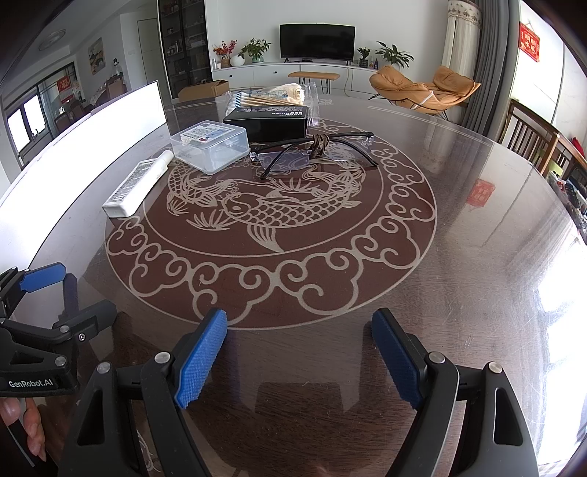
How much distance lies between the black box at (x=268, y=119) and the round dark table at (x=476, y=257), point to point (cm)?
26.0 centimeters.
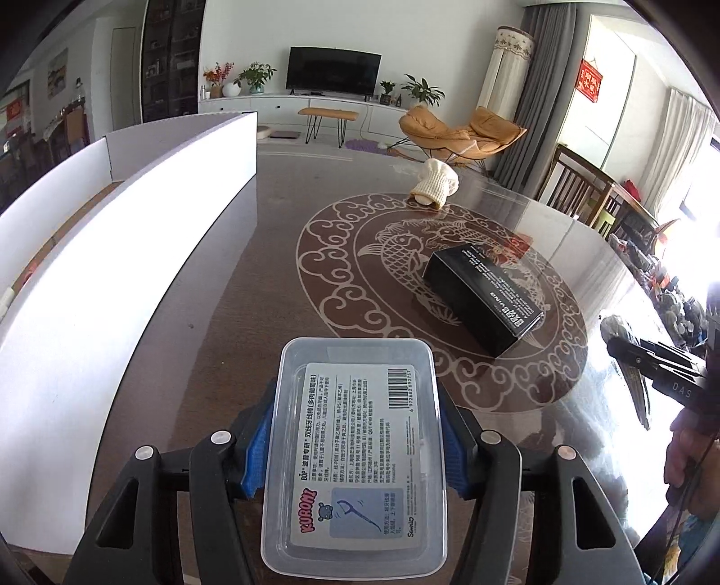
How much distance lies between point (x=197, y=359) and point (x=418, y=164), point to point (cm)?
55.5 centimeters.
